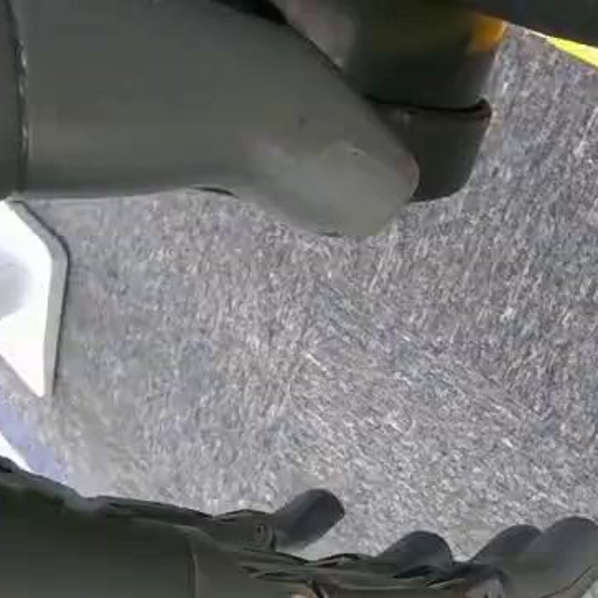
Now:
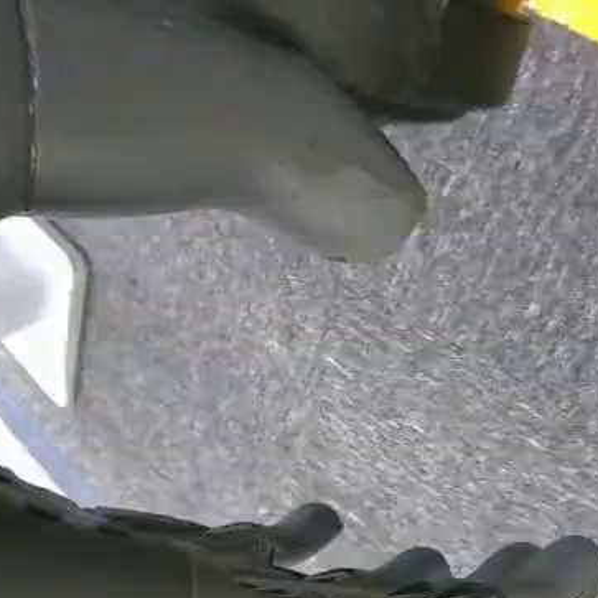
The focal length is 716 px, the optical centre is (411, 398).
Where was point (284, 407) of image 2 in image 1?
[263, 402]
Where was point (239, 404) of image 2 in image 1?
[219, 398]
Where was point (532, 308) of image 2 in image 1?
[508, 313]
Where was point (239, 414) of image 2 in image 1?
[219, 408]
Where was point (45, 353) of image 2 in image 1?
[24, 343]
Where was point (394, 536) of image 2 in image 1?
[371, 530]
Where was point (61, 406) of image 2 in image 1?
[40, 396]
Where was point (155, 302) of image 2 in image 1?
[136, 295]
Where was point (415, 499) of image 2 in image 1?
[392, 496]
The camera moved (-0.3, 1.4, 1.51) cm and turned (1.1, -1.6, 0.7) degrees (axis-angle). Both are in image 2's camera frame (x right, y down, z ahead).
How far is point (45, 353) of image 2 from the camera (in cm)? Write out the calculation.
Same point in image 1: (24, 343)
Lens distortion: small
Corrected for the turn = (24, 343) rotated by (-1.1, 1.6, -0.7) degrees = (49, 362)
Shift in y = 362 - 353 = 9 px, too small to triangulate
Depth: about 130.7 cm
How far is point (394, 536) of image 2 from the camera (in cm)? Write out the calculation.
Same point in image 1: (371, 530)
Lens distortion: small
Corrected for the turn = (371, 530) rotated by (-1.1, 1.6, -0.7) degrees = (393, 544)
Shift in y = 544 - 536 = 8 px, too small to triangulate
Depth: about 87.6 cm
